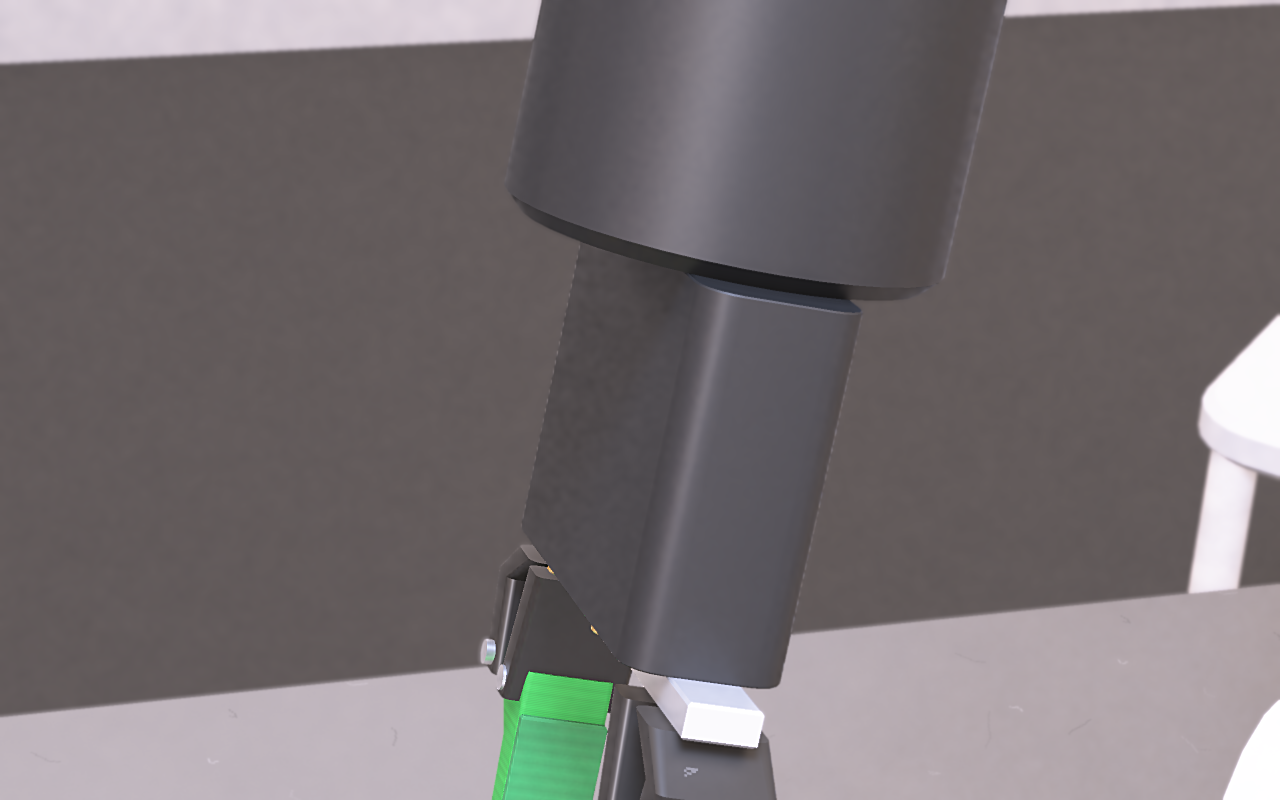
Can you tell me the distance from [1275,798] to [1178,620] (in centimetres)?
32.7

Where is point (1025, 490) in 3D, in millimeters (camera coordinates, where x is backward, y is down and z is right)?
(-3136, 72, 306)

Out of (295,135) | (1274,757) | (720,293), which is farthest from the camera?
(295,135)

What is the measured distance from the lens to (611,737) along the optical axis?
2.028ft

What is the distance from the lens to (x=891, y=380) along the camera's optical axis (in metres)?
3.282

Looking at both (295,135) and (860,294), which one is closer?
(860,294)

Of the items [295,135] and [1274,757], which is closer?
[1274,757]

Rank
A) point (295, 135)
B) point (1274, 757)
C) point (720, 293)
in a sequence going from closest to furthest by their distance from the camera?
point (720, 293)
point (1274, 757)
point (295, 135)

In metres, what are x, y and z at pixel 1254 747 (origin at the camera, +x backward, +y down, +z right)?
(-1.066, 0.094, 0.166)

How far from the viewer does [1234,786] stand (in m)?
1.064

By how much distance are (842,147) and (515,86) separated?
3.157 m

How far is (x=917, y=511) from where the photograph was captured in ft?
10.152

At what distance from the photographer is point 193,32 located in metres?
3.746

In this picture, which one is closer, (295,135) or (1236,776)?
(1236,776)

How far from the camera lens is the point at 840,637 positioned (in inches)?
53.48

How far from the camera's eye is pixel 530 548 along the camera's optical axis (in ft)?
2.285

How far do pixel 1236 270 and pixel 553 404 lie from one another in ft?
9.480

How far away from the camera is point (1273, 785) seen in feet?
3.477

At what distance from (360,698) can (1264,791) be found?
356mm

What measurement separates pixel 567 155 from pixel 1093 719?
2.443 feet

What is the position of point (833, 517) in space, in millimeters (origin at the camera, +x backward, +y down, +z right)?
(-3077, 92, 151)

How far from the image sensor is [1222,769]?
1303 millimetres

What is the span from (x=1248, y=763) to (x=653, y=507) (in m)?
0.492
